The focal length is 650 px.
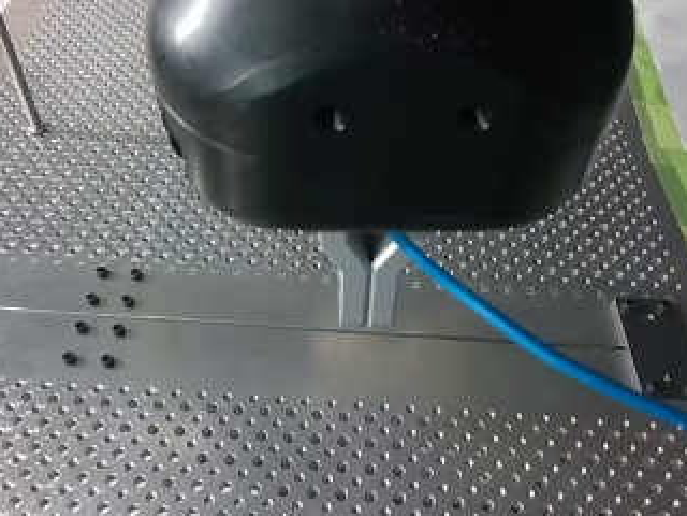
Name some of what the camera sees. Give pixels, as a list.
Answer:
- blue cable [544,349]

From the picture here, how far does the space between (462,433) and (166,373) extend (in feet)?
0.758

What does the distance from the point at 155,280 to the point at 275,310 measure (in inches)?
4.37

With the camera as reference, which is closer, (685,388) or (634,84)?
(685,388)

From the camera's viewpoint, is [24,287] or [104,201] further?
[104,201]

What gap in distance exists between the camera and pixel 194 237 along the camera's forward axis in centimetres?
60.2

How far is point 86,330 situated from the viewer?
52.6cm

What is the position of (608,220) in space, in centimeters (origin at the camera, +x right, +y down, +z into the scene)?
(25.6, -3.6, 64.5)

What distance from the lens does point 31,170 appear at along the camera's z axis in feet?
2.142

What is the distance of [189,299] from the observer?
0.553 m

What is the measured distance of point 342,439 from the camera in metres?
0.478

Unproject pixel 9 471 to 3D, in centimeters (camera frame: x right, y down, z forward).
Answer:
(-23.3, 14.9, 44.4)

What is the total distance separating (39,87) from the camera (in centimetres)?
75.0

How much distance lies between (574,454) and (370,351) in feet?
0.550

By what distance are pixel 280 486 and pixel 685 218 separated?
0.471m

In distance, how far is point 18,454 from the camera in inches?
17.86

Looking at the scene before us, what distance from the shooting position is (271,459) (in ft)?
1.512

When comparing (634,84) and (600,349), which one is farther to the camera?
(634,84)
